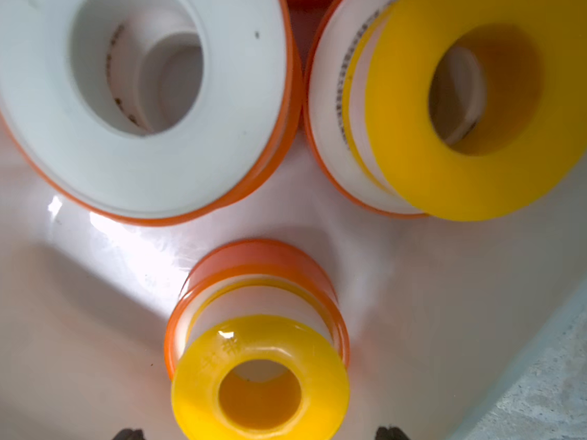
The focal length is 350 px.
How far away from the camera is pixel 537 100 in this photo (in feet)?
0.318

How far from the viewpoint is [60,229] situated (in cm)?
13.2

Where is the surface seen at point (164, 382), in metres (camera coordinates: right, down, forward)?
(-0.055, 0.064, 0.140)

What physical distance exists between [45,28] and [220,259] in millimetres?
83

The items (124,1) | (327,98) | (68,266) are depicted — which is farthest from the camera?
(68,266)

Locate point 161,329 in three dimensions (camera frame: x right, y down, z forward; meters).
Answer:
(-0.058, 0.045, 0.147)

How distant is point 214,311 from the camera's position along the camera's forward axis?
11.0 centimetres

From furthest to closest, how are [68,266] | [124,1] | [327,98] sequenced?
[68,266]
[327,98]
[124,1]

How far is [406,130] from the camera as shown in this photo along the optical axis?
3.62 inches

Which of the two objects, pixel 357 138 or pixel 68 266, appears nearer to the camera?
pixel 357 138

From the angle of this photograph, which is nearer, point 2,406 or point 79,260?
point 2,406

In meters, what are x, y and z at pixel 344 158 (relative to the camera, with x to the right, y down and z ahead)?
(0.015, -0.017, 0.110)

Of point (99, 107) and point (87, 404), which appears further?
point (87, 404)

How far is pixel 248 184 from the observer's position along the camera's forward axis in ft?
0.307

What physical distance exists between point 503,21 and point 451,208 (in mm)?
41

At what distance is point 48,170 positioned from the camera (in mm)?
82

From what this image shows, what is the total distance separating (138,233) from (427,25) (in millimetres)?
115

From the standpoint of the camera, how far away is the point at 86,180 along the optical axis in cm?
8.4

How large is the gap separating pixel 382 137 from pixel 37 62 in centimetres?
8.3

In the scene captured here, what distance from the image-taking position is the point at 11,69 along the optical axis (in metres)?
0.077

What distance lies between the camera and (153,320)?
14.6 centimetres

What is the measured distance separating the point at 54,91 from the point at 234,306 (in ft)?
0.239

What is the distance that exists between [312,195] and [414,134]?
0.181ft
